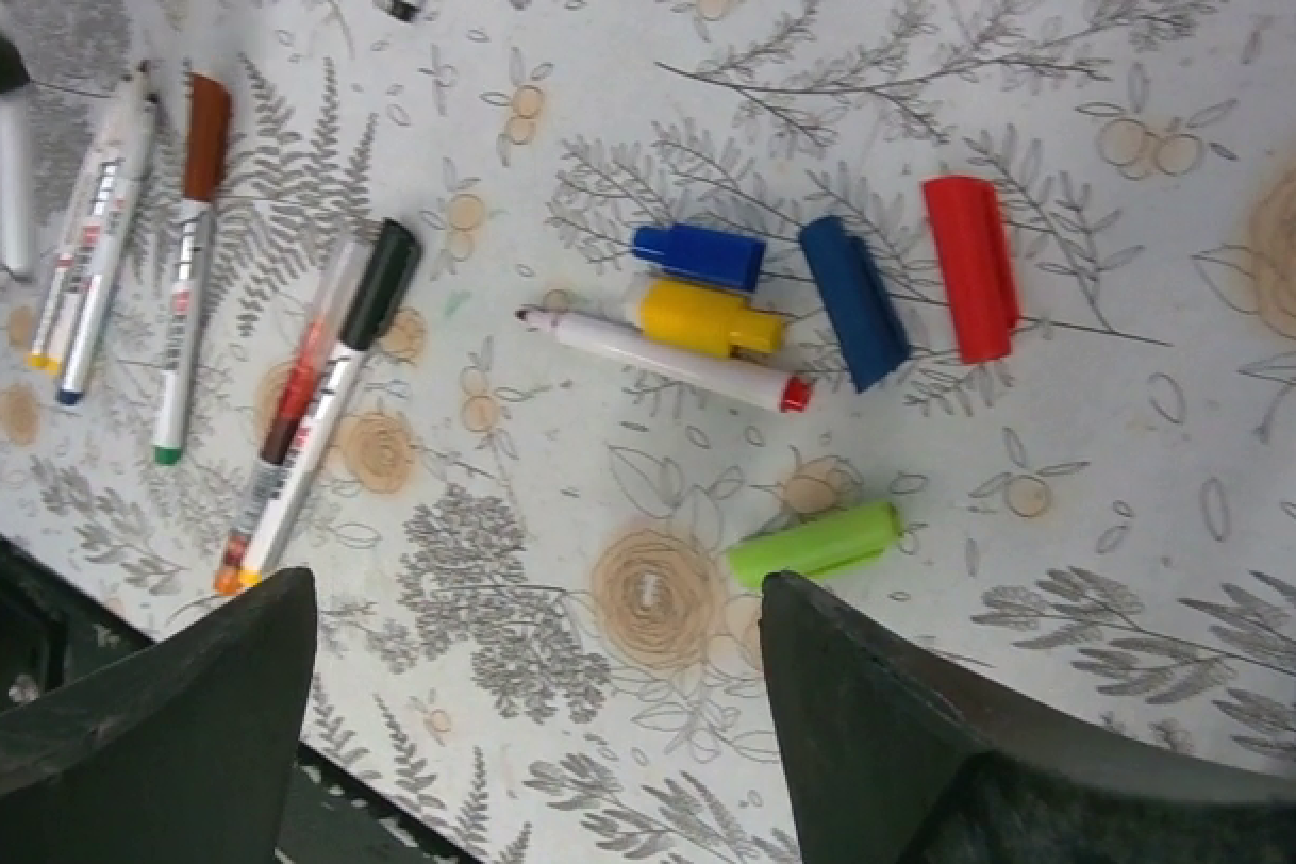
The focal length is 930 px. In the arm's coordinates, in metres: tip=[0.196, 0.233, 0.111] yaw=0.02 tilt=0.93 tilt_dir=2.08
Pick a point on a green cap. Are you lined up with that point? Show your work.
Green cap: at (831, 543)
Going straight down, the gripper lands at: (763, 512)
Error right in the picture ≈ 0.020 m
Error up in the picture ≈ -0.005 m
Picture right, in the arm's axes = (cos(yaw), sin(yaw)) = (cos(0.02), sin(0.02)) = (1.000, 0.020)
Picture up, in the arm's axes = (-sin(yaw), cos(yaw)) = (-0.020, 1.000)
Move = error right × picture right + error up × picture up = 0.020 × (1.000, 0.020) + (-0.005) × (-0.020, 1.000) = (0.020, -0.005) m
Goal = tip + move = (0.196, 0.233) + (0.020, -0.005) = (0.216, 0.228) m
Distance to move = √(0.020² + (-0.005)²) = 0.021 m
Lined up (within 0.02 m)? 0.021 ≥ 0.02, so no
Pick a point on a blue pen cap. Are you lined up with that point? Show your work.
Blue pen cap: at (850, 286)
Going straight down, the gripper lands at: (763, 512)
Error right in the picture ≈ 0.023 m
Error up in the picture ≈ 0.056 m
Picture right, in the arm's axes = (cos(yaw), sin(yaw)) = (cos(0.02), sin(0.02)) = (1.000, 0.020)
Picture up, in the arm's axes = (-sin(yaw), cos(yaw)) = (-0.020, 1.000)
Move = error right × picture right + error up × picture up = 0.023 × (1.000, 0.020) + 0.056 × (-0.020, 1.000) = (0.022, 0.056) m
Goal = tip + move = (0.196, 0.233) + (0.022, 0.056) = (0.218, 0.289) m
Distance to move = √(0.022² + 0.056²) = 0.060 m
Lined up (within 0.02 m)? 0.060 ≥ 0.02, so no
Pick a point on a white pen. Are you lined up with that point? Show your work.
White pen: at (743, 381)
Going straight down, the gripper lands at: (763, 512)
Error right in the picture ≈ -0.003 m
Error up in the picture ≈ 0.034 m
Picture right, in the arm's axes = (cos(yaw), sin(yaw)) = (cos(0.02), sin(0.02)) = (1.000, 0.020)
Picture up, in the arm's axes = (-sin(yaw), cos(yaw)) = (-0.020, 1.000)
Move = error right × picture right + error up × picture up = -0.003 × (1.000, 0.020) + 0.034 × (-0.020, 1.000) = (-0.004, 0.034) m
Goal = tip + move = (0.196, 0.233) + (-0.004, 0.034) = (0.192, 0.267) m
Distance to move = √((-0.004)² + 0.034²) = 0.034 m
Lined up (within 0.02 m)? 0.034 ≥ 0.02, so no
